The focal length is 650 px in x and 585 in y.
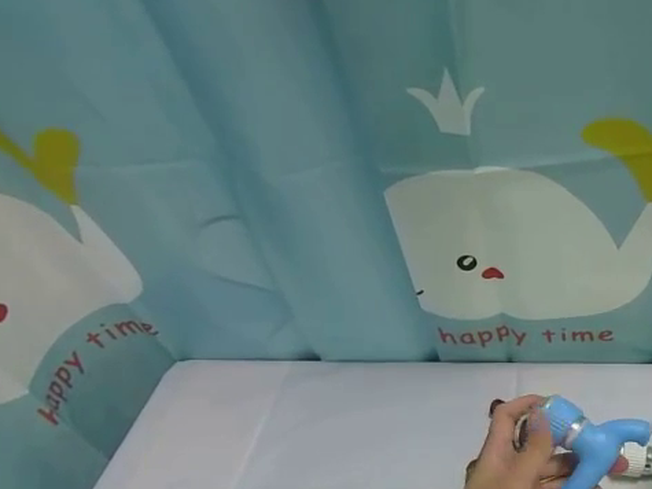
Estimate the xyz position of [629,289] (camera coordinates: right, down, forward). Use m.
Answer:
(0.273, 0.041, 0.558)

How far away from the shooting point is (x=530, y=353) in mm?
656

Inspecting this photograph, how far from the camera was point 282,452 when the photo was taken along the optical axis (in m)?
0.657

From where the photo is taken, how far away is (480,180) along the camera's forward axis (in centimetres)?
50.1

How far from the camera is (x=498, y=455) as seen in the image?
42.9 centimetres

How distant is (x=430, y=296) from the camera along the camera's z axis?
617 millimetres

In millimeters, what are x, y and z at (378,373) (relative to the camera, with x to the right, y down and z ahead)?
(52, 155, 715)

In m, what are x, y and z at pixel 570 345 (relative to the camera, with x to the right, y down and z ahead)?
(0.243, 0.111, 0.628)

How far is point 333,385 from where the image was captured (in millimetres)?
719

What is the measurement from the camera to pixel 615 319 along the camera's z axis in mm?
592

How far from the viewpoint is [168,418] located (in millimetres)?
729

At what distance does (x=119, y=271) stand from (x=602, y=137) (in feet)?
1.589

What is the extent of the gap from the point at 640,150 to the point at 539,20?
13.3 centimetres

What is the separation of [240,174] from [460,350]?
0.953ft

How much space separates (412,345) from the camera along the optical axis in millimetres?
692
